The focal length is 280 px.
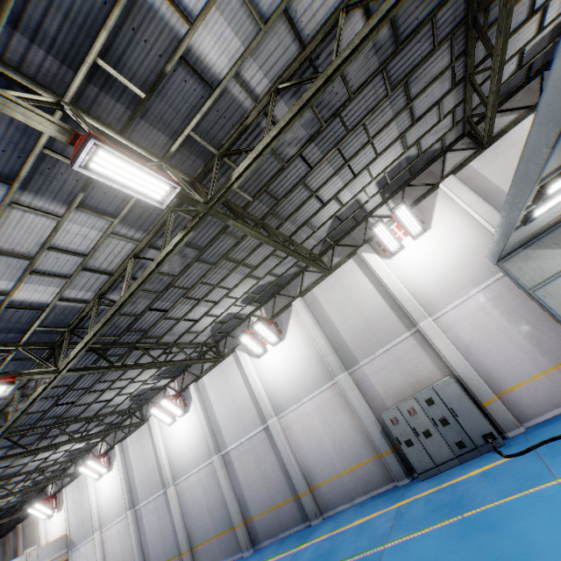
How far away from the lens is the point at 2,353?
8.70 metres

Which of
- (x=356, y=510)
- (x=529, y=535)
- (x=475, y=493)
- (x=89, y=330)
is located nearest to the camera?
(x=529, y=535)

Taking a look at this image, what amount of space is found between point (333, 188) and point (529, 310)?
752 cm

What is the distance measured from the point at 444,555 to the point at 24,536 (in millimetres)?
34448

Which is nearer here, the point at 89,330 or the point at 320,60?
the point at 320,60

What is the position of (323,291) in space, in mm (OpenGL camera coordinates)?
(1963, -506, -12953)

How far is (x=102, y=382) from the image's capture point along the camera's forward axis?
43.4 feet

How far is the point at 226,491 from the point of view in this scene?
531 inches

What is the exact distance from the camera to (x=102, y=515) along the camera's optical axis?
1831 cm

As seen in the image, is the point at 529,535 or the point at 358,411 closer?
the point at 529,535

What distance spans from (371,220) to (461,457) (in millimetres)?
9097

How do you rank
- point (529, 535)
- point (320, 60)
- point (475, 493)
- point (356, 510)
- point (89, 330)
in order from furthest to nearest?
point (356, 510) → point (89, 330) → point (475, 493) → point (320, 60) → point (529, 535)

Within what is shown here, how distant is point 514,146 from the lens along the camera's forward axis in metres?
10.0

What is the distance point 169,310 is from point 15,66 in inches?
323

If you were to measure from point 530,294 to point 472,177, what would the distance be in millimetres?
5224

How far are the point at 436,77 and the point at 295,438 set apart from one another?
46.2 feet

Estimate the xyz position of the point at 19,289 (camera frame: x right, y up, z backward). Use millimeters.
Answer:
(-6773, -239, -7285)

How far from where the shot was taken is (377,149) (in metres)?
9.46

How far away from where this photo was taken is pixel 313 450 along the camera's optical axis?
11867 millimetres

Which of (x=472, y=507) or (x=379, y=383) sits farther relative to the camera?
(x=379, y=383)

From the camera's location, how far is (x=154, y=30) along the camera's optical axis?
4621mm

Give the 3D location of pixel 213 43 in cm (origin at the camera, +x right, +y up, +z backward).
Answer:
(-122, 433, -512)

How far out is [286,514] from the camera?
39.3ft
